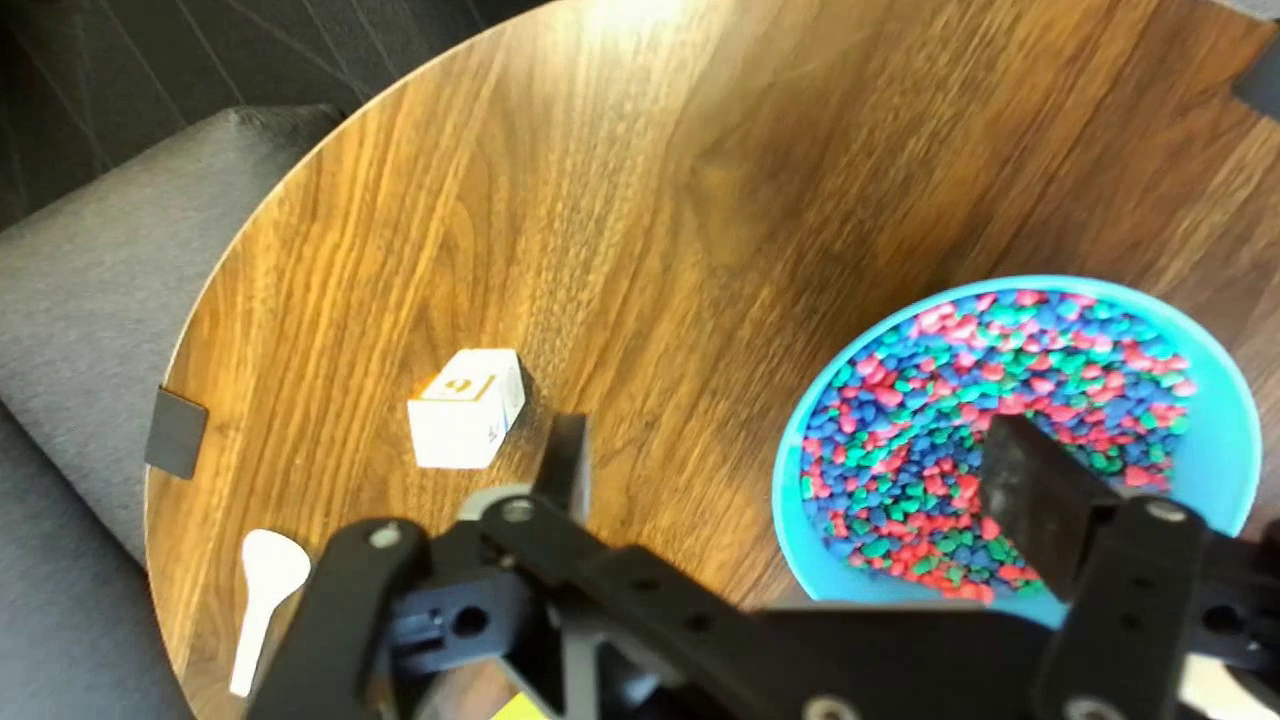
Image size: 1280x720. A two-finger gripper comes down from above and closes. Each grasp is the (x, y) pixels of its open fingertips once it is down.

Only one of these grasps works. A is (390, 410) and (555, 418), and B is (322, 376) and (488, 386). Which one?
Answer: A

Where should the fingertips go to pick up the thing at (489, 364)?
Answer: [[395, 401], [548, 405]]

